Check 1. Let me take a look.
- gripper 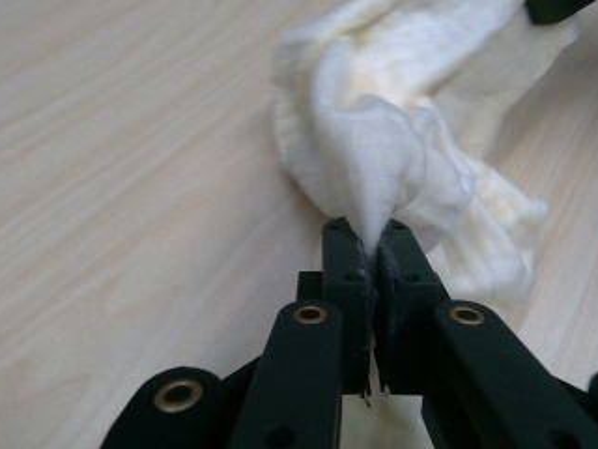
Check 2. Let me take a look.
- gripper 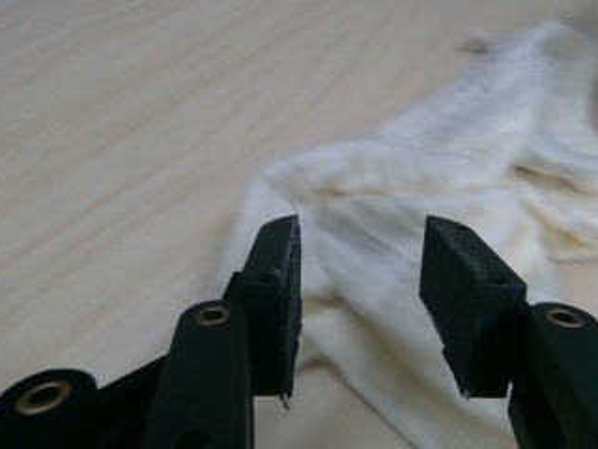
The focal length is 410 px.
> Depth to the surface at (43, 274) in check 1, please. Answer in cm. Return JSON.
{"result_cm": 16.9}
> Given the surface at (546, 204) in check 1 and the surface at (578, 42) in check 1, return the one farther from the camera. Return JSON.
{"result": "surface at (578, 42) in check 1"}
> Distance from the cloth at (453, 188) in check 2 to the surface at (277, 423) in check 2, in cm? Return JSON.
{"result_cm": 11.6}
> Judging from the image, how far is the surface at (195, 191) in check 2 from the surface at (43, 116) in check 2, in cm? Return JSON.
{"result_cm": 11.1}
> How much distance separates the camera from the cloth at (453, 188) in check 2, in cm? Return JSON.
{"result_cm": 16.8}
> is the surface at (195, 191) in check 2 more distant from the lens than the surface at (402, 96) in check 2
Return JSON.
{"result": false}
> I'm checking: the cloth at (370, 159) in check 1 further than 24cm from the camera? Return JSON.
{"result": false}
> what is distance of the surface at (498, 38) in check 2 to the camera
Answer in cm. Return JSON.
{"result_cm": 26.8}
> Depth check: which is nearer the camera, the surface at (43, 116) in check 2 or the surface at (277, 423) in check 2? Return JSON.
{"result": "surface at (277, 423) in check 2"}
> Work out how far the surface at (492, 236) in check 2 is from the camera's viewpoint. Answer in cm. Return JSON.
{"result_cm": 15.7}
